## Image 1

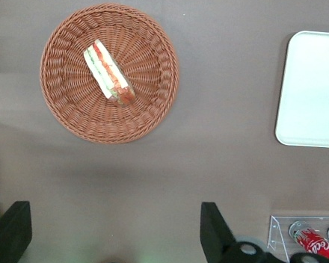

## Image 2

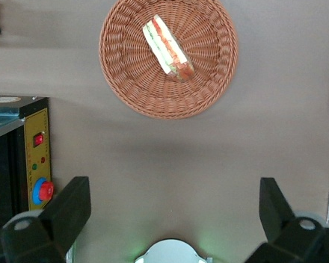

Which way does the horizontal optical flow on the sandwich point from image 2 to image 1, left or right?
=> Left
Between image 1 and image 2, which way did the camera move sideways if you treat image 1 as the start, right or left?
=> Left
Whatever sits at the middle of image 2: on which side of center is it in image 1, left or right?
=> Left
